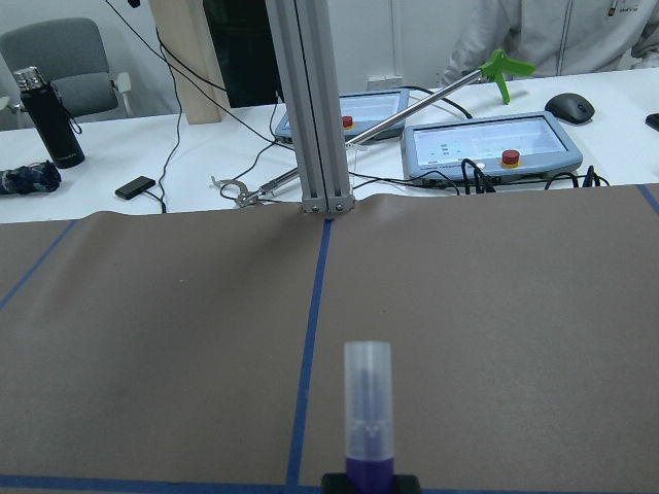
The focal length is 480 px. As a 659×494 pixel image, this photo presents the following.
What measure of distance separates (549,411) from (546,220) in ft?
0.879

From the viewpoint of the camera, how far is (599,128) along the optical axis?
95.6 centimetres

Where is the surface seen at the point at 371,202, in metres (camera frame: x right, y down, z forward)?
(0.057, -0.059, 0.655)

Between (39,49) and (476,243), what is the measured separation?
2.438 meters

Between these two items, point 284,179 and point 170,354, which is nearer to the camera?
point 170,354

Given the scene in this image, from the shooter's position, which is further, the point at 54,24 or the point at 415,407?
the point at 54,24

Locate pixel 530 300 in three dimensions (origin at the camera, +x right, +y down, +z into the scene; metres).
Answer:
(0.202, 0.055, 0.477)

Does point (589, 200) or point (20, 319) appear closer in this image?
point (20, 319)

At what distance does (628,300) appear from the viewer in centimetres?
46.1

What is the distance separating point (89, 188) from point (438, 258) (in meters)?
0.831

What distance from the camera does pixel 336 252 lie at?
57.9cm

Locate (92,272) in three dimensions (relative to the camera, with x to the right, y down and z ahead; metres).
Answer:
(-0.308, 0.035, 0.616)

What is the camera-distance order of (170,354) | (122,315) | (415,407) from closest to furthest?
1. (415,407)
2. (170,354)
3. (122,315)

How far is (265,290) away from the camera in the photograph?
21.32 inches

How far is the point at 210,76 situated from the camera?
3.915ft

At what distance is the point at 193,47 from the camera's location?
114.1 cm

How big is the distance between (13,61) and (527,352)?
2.610m

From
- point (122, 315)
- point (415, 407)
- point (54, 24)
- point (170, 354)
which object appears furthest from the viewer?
point (54, 24)

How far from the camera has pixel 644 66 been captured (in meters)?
1.353

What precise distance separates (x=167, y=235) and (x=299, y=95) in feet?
0.898

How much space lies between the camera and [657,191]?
0.593m

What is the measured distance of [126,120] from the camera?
135.3 centimetres

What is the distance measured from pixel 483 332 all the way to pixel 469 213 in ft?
0.661
